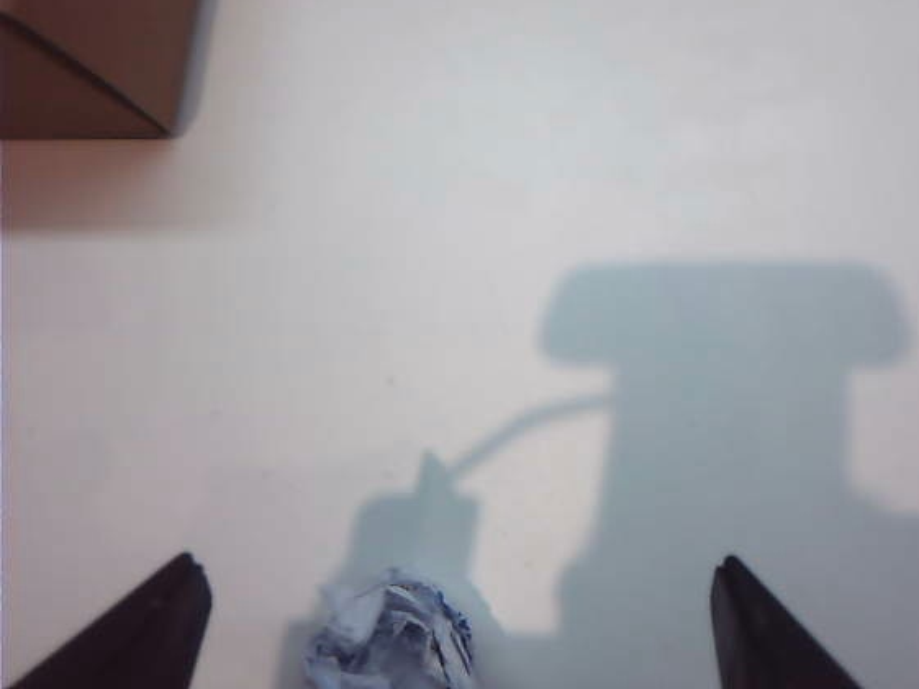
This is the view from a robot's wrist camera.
With respect to the gripper, is the box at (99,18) located on the left or on the right?
Answer:
left
Is the ball within 2.8 centimetres of the gripper's line of approach?
Answer:
nope
In the image seen by the wrist camera, must the arm shift upward or downward to aim at the box?
Answer:
up
if the hand moves 2 centimetres straight ahead, does it still fall short of the ball
Answer:
yep
